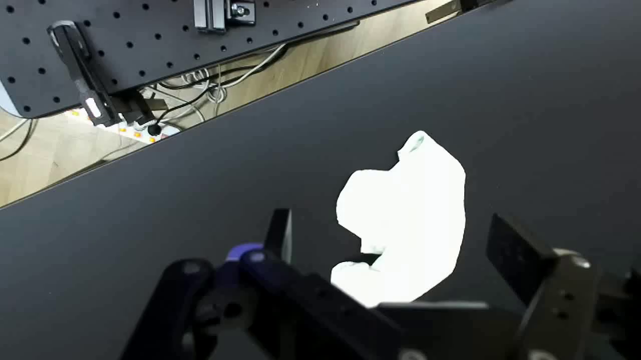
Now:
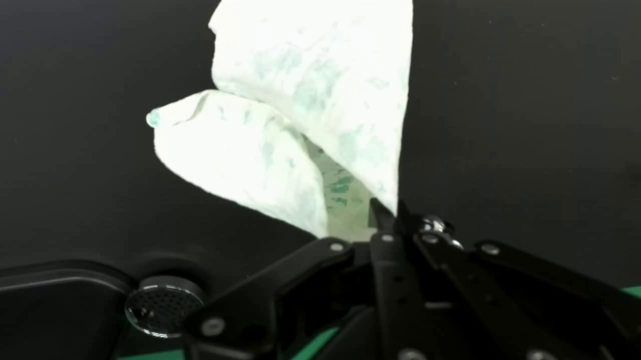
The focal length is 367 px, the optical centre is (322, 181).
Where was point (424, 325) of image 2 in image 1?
on the gripper
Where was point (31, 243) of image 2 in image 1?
out of view
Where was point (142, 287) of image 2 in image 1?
out of view
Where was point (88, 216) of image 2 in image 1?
out of view
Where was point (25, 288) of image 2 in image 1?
out of view
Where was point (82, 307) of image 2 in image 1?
out of view
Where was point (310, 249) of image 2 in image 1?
on the gripper
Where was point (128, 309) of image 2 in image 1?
out of view
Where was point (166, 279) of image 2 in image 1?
out of view
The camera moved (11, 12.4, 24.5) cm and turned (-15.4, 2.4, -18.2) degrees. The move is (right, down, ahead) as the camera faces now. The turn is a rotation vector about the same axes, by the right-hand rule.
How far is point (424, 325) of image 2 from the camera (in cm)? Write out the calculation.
In image 1: it moves with the camera, so can't triangulate
Depth ≈ 7.8 cm
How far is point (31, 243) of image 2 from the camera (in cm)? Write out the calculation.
In image 1: out of view, so can't triangulate
Depth ≈ 38.7 cm
